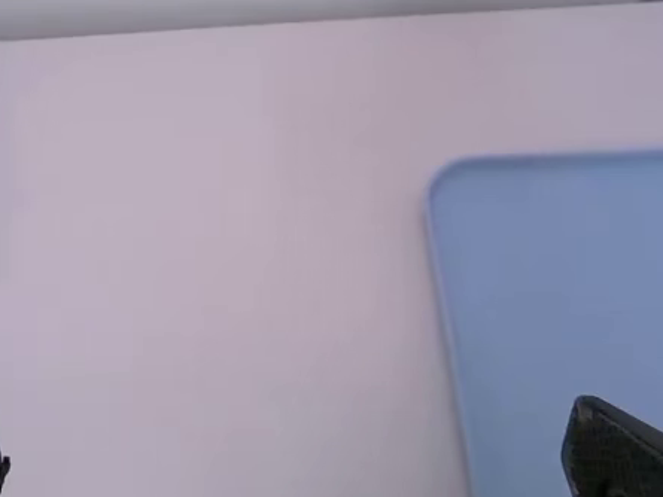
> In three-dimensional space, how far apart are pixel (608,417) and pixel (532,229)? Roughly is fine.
272 millimetres
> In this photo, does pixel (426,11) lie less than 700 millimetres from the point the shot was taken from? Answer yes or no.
yes
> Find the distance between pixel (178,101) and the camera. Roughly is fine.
384 millimetres
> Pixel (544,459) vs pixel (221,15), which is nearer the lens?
pixel (544,459)
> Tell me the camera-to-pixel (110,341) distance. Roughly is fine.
305 millimetres
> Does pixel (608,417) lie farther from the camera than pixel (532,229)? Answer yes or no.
no
